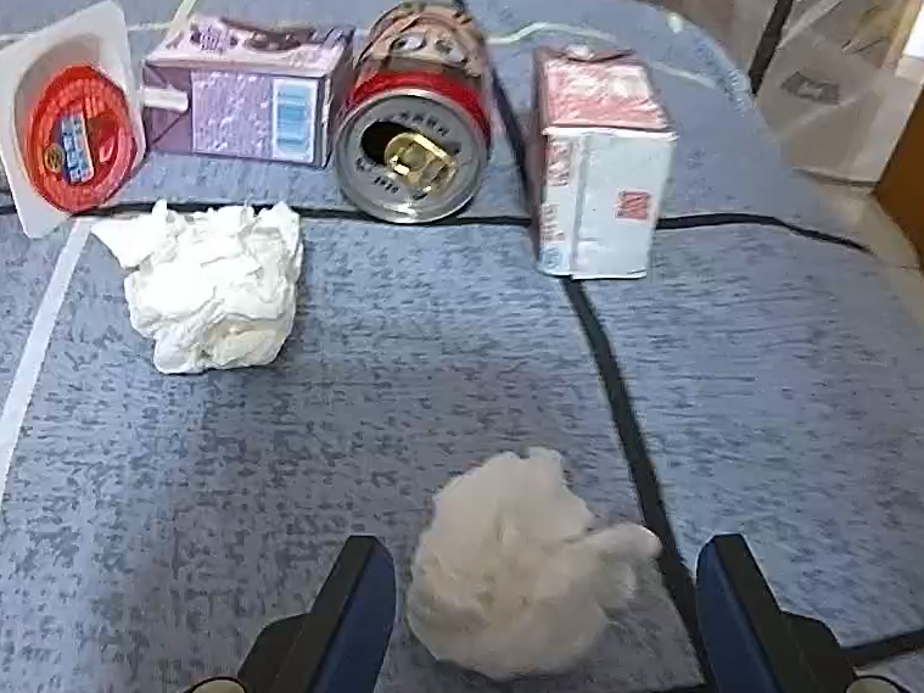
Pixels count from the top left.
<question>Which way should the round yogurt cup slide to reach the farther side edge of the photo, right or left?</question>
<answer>right</answer>
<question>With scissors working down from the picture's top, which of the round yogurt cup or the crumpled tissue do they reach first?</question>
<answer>the round yogurt cup</answer>
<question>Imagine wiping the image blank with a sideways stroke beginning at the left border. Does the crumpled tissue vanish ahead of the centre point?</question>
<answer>yes</answer>
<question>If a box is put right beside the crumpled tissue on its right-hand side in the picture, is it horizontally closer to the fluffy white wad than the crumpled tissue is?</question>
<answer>yes</answer>
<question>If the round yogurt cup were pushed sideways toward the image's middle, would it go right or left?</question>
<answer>right</answer>
